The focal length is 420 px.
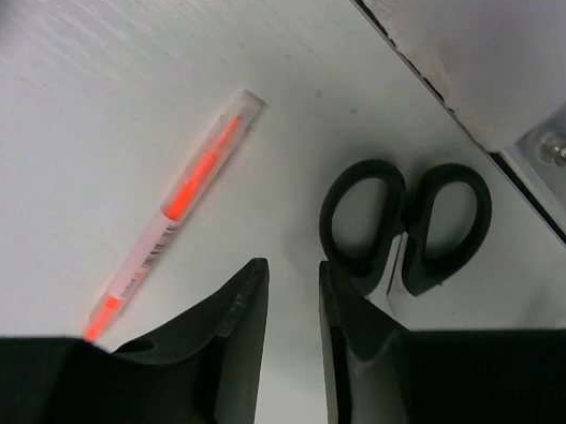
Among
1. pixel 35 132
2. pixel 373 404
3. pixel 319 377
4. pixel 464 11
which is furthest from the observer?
pixel 319 377

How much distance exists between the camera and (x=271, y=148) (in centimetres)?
14.7

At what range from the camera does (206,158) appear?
0.481 ft

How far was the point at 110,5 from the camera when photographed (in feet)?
0.41

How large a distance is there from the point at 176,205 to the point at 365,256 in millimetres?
76

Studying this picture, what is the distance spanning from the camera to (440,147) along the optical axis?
5.72 inches

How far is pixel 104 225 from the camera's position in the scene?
16.4 centimetres

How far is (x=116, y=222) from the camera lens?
0.16 meters

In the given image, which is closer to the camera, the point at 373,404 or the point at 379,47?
the point at 373,404

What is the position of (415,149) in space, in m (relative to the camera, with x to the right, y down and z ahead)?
(0.047, -0.022, 0.146)

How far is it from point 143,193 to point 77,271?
0.163 feet

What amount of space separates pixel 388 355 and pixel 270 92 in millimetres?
111

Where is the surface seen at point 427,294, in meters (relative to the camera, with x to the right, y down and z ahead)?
(0.064, 0.037, 0.182)

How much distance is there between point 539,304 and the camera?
0.607 feet

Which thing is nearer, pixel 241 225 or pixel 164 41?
pixel 164 41

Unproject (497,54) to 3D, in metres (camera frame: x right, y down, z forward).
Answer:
(0.064, -0.047, 0.122)

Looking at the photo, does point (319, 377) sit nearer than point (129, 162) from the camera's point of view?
No

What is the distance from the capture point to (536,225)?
0.16 metres

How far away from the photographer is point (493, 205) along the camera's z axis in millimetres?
158

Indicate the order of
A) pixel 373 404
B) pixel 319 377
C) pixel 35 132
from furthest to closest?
1. pixel 319 377
2. pixel 35 132
3. pixel 373 404

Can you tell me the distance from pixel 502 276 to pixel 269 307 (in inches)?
4.07

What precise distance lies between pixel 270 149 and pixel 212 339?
82 mm
